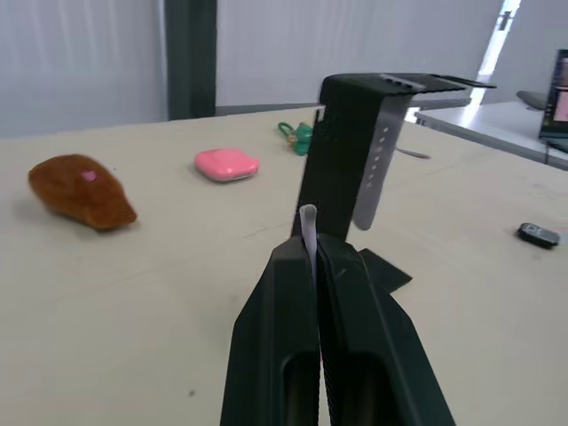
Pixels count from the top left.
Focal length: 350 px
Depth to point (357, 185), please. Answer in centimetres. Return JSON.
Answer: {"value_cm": 19.5}
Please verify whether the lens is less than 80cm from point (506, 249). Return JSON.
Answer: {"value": true}
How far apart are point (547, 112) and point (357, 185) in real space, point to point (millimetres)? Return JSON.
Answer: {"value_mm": 1120}
